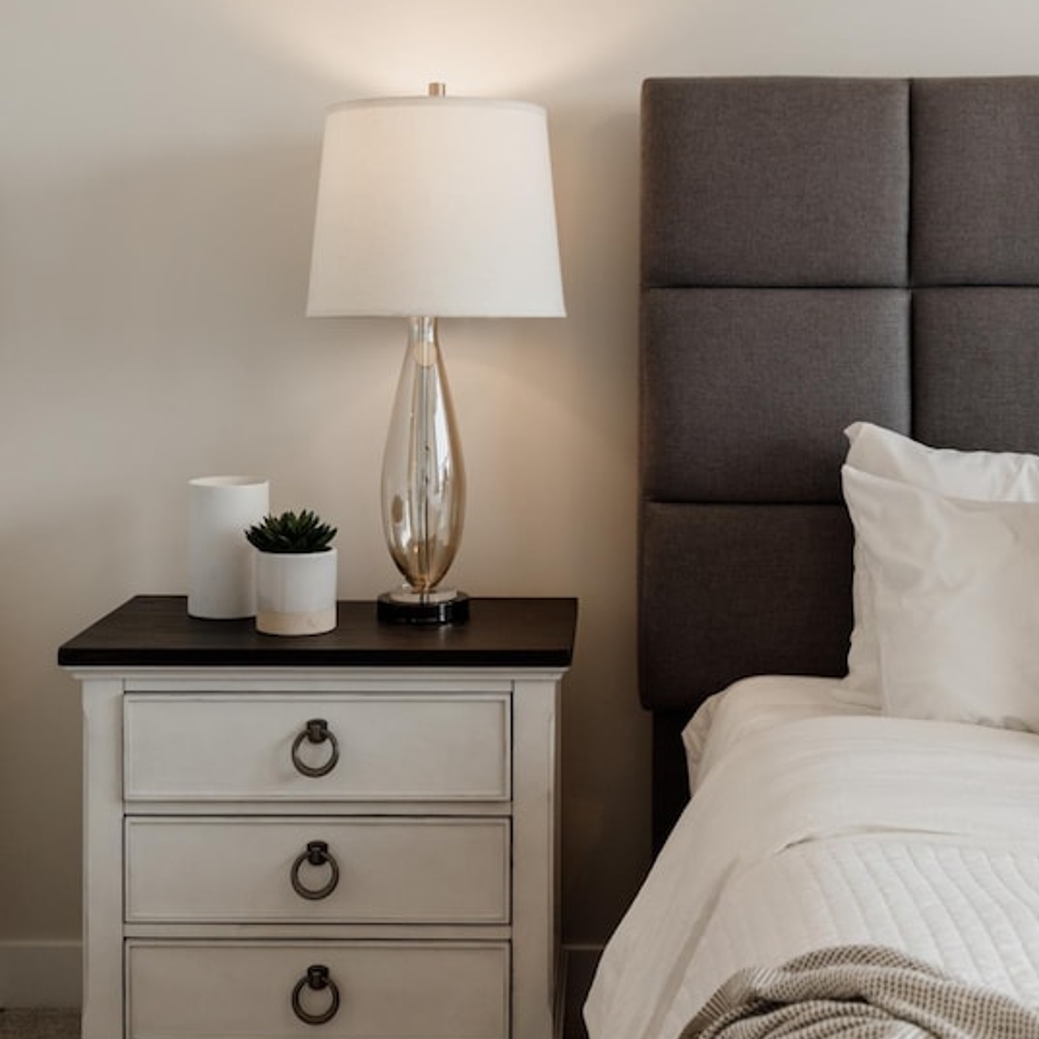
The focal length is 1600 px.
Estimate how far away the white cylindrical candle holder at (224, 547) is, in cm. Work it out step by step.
Edges: (229, 475), (229, 620)
Real size ≈ 21.4 cm
Size in the image = 620 − 475 = 145 px
Distance = focal length × real size ÷ size in the image = 1600 × 21.4 ÷ 145 = 236.1 cm
